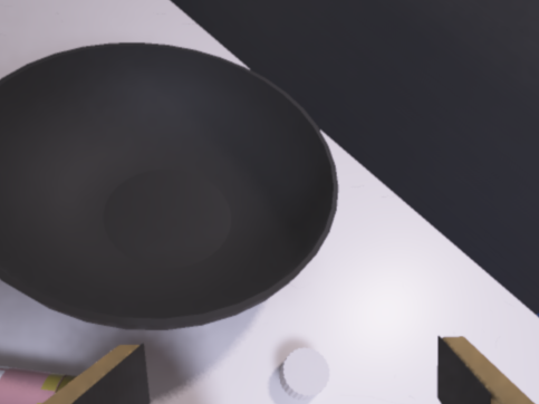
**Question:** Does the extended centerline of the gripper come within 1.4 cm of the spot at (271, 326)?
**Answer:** Nope

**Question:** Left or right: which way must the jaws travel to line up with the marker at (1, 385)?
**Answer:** left

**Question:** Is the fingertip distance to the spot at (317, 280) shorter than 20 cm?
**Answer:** Yep

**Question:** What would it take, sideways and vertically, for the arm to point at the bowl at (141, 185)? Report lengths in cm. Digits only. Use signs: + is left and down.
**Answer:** (+10.5, -6.3)

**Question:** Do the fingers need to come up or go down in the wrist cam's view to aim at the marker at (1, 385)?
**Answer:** down

